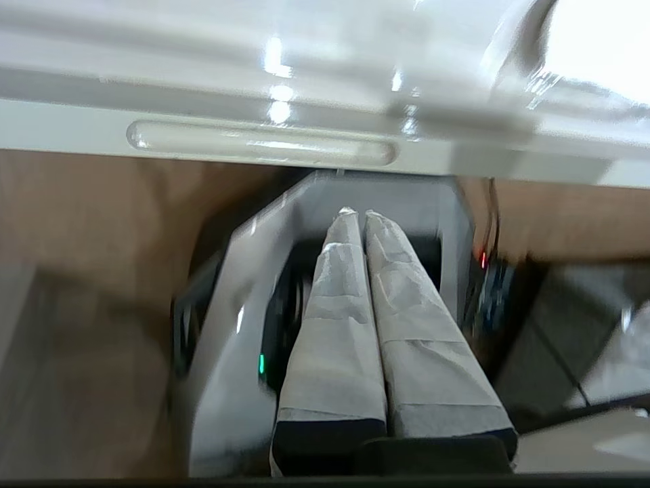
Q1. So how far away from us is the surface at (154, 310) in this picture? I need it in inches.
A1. About 33.9 inches

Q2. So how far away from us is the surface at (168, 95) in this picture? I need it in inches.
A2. About 8.1 inches

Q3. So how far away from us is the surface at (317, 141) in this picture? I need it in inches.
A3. About 8.1 inches

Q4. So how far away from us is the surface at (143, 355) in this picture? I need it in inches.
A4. About 34.8 inches

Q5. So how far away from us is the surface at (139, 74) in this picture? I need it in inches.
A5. About 8.4 inches

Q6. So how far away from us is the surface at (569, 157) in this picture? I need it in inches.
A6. About 10.7 inches

